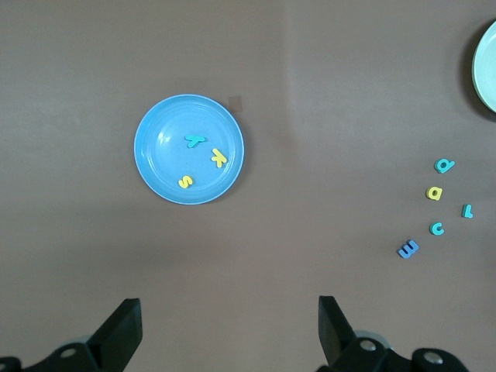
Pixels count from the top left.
[request] width of the blue plate @ (188,139) (cm)?
[reply] roughly 19.7 cm
